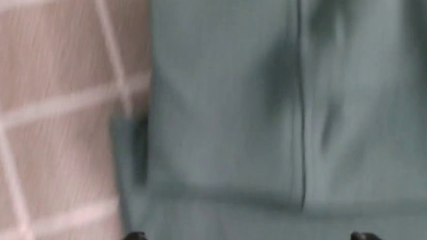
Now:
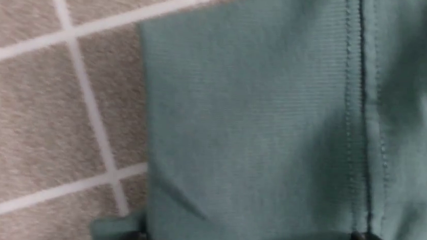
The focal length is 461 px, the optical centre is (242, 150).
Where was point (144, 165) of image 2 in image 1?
[147, 72]
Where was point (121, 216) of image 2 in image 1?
[129, 110]
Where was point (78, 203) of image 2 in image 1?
[97, 102]
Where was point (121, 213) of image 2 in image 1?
[128, 109]
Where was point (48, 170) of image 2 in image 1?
[76, 78]
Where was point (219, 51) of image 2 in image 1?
out of view
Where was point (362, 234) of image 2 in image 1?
on the gripper
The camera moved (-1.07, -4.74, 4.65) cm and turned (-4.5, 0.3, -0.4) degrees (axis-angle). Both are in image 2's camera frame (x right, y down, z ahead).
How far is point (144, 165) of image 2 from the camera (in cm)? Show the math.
Same point in image 1: (147, 72)
Lens distortion: small
Corrected for the turn = (147, 72) rotated by (4.5, -0.3, 0.4) degrees = (144, 33)
Shift in y = 33 − 165 = -132 px
Pixels from centre = 33 − 150 = -117 px
Depth = (focal length × move down − pixels from centre × move ahead) / shift = (461 × (-4.74) − (-117) × 4.65) / (-132) = (-2185.14 − (-544.05)) / (-132) = -1641.09 / (-132) = 12.4 cm
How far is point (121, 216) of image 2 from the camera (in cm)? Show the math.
Same point in image 1: (129, 110)
Lens distortion: small
Corrected for the turn = (129, 110) rotated by (4.5, -0.3, 0.4) degrees = (126, 72)
Shift in y = 72 − 216 = -144 px
Pixels from centre = 72 − 150 = -78 px
Depth = (focal length × move down − pixels from centre × move ahead) / shift = (461 × (-4.74) − (-78) × 4.65) / (-144) = (-2185.14 − (-362.7)) / (-144) = -1822.44 / (-144) = 12.7 cm
